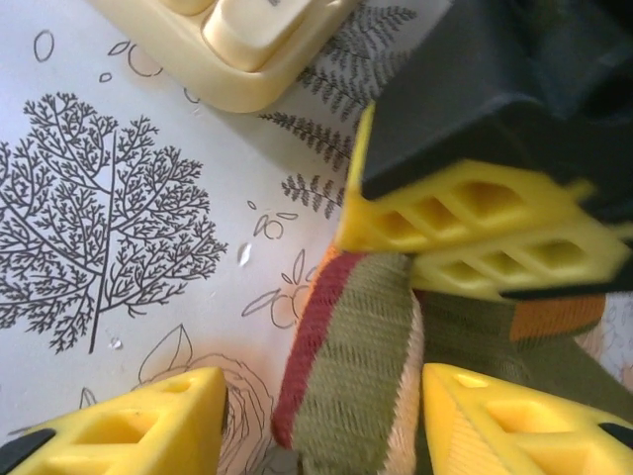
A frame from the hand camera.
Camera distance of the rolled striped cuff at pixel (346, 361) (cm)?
~8.8 cm
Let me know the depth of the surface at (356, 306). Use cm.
~9.3 cm
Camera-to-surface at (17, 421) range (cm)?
~8.2 cm
